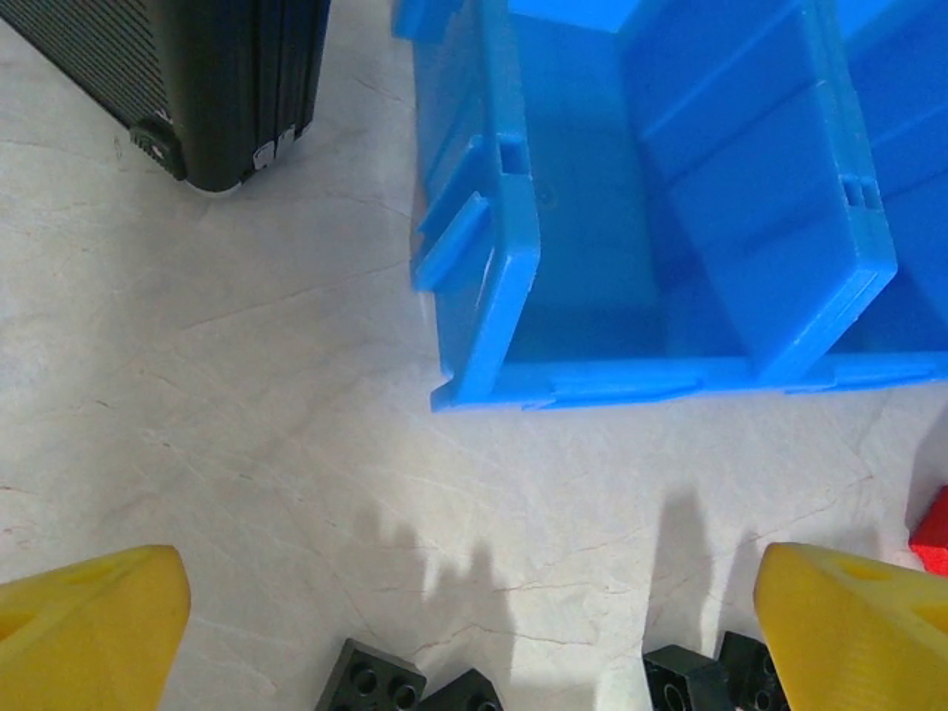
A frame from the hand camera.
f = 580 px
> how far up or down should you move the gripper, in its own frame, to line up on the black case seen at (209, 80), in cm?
7.1 cm up.
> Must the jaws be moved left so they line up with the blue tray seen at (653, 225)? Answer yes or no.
No.
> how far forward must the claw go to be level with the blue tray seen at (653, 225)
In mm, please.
Approx. 249 mm.
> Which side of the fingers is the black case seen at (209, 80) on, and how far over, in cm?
7.6 cm left.
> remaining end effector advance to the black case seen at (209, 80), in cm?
Approx. 12.0 cm.
